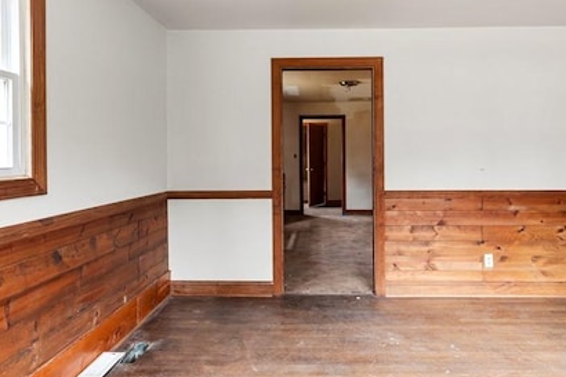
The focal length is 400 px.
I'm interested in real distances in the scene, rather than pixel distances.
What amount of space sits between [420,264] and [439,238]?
11.1 inches

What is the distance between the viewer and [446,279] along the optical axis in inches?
136

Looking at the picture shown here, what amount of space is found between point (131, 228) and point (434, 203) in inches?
95.6

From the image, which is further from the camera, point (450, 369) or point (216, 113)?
point (216, 113)

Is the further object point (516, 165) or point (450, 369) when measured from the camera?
point (516, 165)

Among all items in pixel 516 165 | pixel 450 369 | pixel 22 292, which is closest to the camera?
pixel 22 292

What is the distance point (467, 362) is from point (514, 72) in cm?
239

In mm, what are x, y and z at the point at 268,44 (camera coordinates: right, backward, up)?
(-121, -3429, 1266)

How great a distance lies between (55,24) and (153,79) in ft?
4.09

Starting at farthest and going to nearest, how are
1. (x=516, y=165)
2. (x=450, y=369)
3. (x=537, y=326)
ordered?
(x=516, y=165)
(x=537, y=326)
(x=450, y=369)

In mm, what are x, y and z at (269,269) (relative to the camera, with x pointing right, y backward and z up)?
(-102, -3611, -695)

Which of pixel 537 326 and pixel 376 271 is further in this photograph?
pixel 376 271

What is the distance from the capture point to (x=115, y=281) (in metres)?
2.74

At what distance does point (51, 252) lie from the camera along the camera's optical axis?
210 cm

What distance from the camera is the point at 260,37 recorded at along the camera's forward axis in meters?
3.43

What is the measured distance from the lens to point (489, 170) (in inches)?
133

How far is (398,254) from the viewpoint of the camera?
11.4 feet

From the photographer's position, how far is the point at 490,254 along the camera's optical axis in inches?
134

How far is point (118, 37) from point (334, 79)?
3622 mm

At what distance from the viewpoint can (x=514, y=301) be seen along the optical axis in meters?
3.28

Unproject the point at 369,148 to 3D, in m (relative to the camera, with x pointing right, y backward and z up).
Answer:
(1.81, -8.18, 0.85)

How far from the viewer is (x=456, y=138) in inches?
133

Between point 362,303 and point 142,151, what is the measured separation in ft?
6.97
